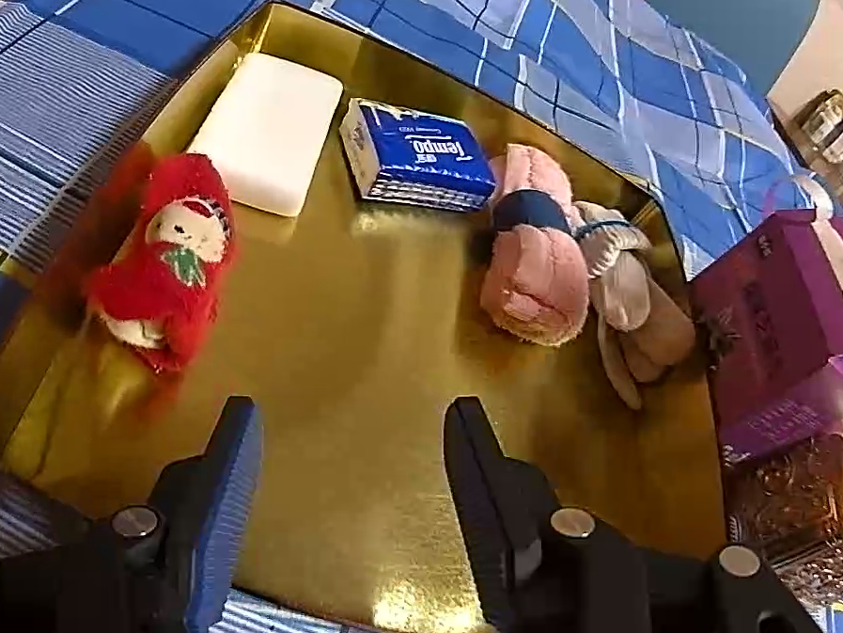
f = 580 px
Q: A horizontal scan of the image sees the blue tissue pack before the red plush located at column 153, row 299. At which edge, left or right, does the scan finish? Format: JSON
A: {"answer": "left"}
Q: Once the image is turned upside down by a half-turn rotation, is the red plush on the right or left of the blue tissue pack? Format: JSON
A: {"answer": "right"}
Q: Suppose the blue tissue pack were placed in the red plush's spot. Would it appear smaller in the camera image than it does now? Format: JSON
A: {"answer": "no"}
